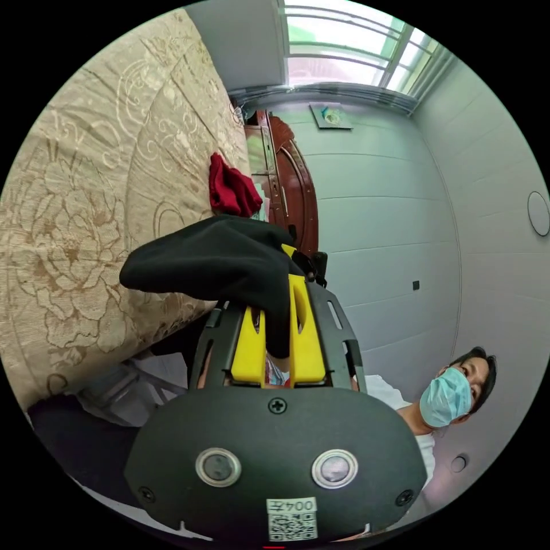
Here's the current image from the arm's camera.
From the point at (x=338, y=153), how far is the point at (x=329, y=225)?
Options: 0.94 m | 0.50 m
0.94 m

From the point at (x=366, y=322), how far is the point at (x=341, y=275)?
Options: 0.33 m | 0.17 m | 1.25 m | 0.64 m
0.64 m

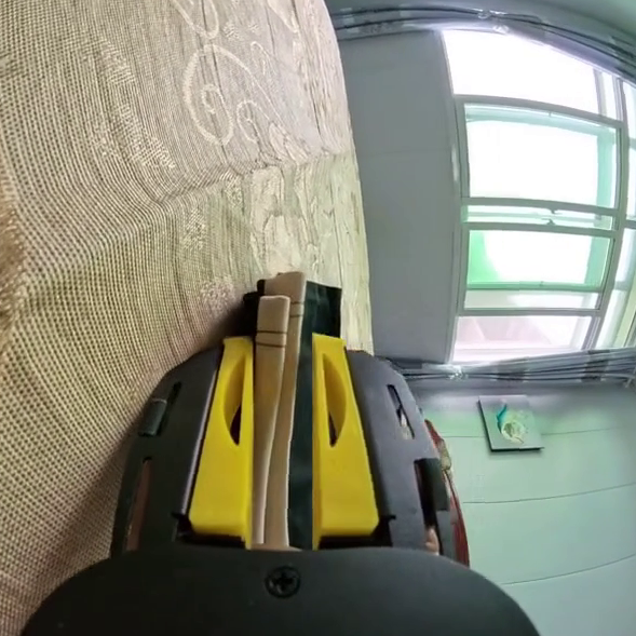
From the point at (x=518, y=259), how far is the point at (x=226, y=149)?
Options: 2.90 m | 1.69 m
2.90 m

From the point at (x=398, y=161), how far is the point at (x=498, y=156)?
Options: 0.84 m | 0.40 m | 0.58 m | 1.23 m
0.84 m

